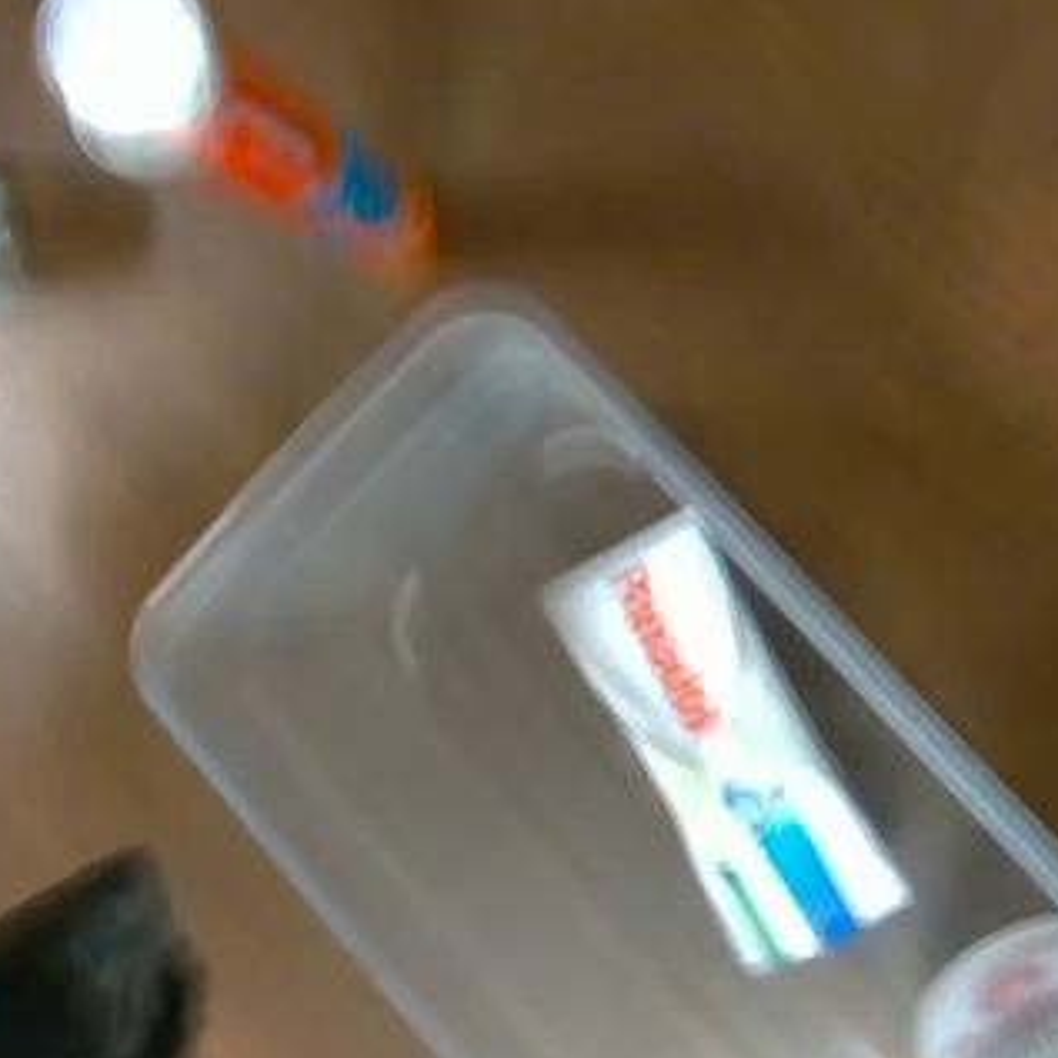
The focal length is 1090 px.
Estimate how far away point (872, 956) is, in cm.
32.5
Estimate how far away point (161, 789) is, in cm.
36.9
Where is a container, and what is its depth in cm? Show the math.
Pixel: (365, 689)
Opposite edges: (435, 1052), (866, 644)
Span in the image = √((866 − 435)² + (1052 − 644)²) = 593 px
Real span ≈ 19.4 cm
Distance from the camera = focal length × real span ÷ span in the image = 1090 × 19.4 ÷ 593 = 35.7 cm
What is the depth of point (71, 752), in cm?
37.5
